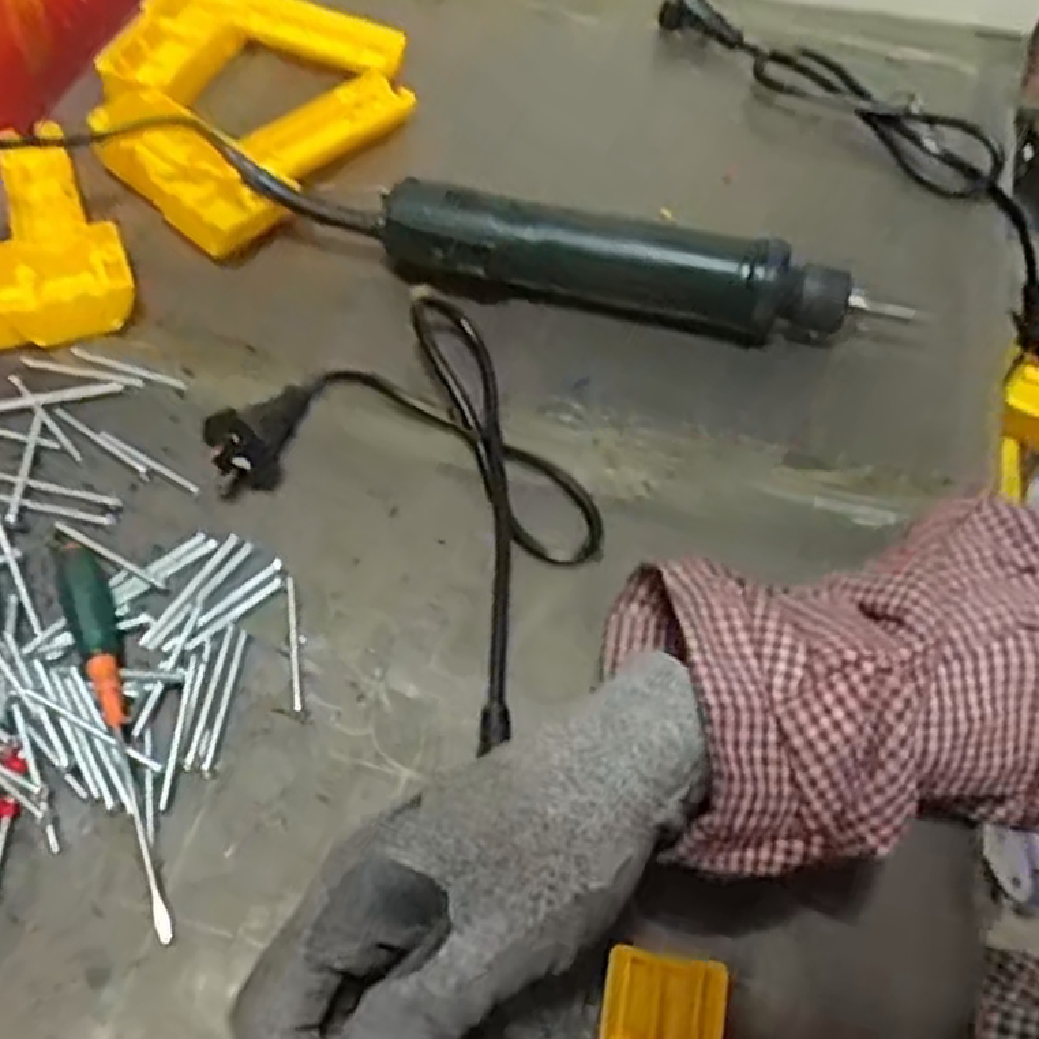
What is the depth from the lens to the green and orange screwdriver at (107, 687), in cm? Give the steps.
Opposite edges: (59, 548), (172, 935)
True span parallel to the image plane ≈ 14.5 cm
Apparent span = √((172 - 59)² + (935 - 548)²) = 403 px
Focal length ≈ 1040 px
Depth = focal length × true span / apparent span = 1040 × 14.5 / 403 = 37.4 cm
